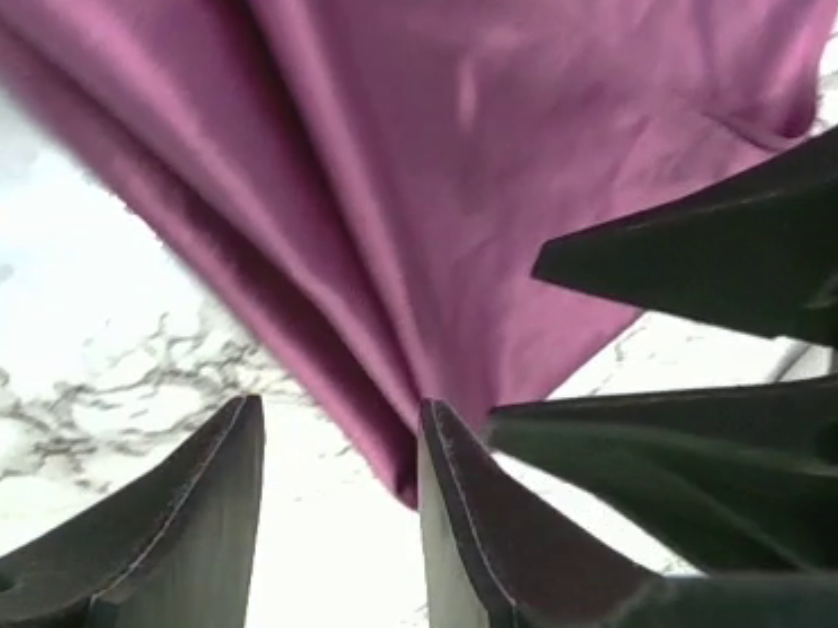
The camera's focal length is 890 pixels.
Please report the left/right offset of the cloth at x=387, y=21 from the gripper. right 0.01 metres
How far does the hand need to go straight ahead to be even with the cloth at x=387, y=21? around 0.10 metres
